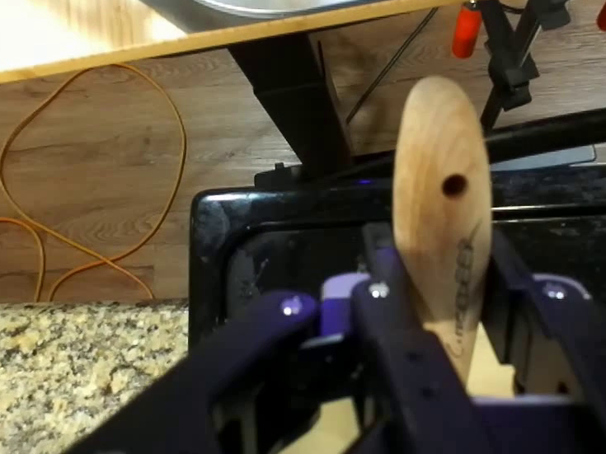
> Relative to the camera, is the cooking stick seen at (442, 203) nearer than the surface at (196, 76)? True or false?
true
> How far off is the surface at (279, 20) from whoever took this picture? No need to be exact.
398 mm.
> More than 200 mm between the camera and the surface at (108, 16)? True or false?
true
> State how much farther from the camera the surface at (113, 68) is than the surface at (21, 39). No need to be exact.
It's 984 mm deeper.
> Find the depth of the surface at (191, 367). No need to be exact.
The depth is 103 mm.
> Depth to the surface at (281, 147), please. No need to be exact.
Roughly 1312 mm.
> How far is the cooking stick seen at (442, 203) to the surface at (191, 367)? No need to be exact.
It's about 68 mm.
